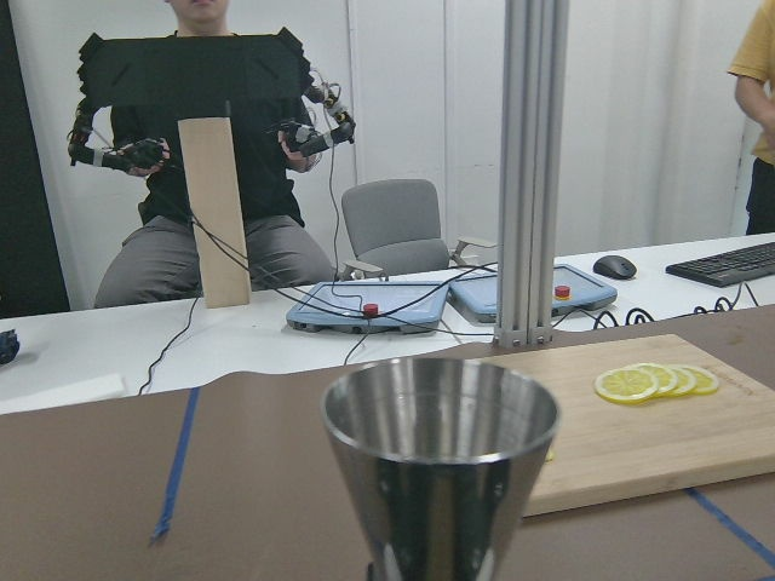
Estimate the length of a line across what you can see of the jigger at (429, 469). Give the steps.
Real size ≈ 3.9 cm
Edges: (340, 469), (539, 469)
Size in the image = 539 − 340 = 199 px
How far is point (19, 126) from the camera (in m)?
2.06
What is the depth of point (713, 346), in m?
0.68
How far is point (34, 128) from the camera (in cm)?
215.6
